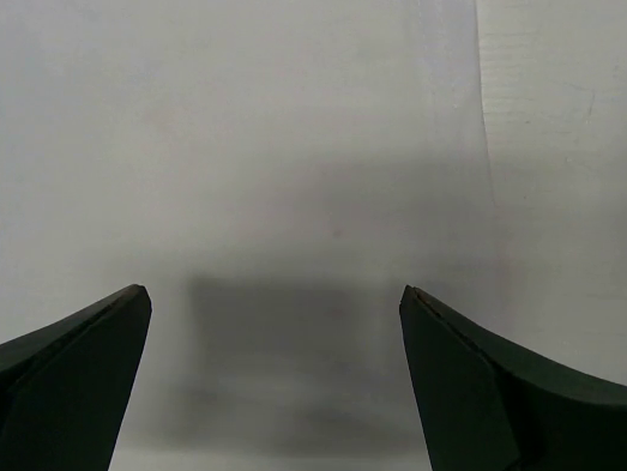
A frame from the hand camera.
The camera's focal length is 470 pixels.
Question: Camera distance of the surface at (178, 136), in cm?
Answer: Roughly 17.1 centimetres.

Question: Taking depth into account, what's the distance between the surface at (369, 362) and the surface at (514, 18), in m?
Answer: Straight line: 0.130 metres.

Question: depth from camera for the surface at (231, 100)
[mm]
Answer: It's about 168 millimetres away.

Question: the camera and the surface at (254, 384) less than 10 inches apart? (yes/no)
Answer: yes

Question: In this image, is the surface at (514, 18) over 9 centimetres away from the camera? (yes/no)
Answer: yes

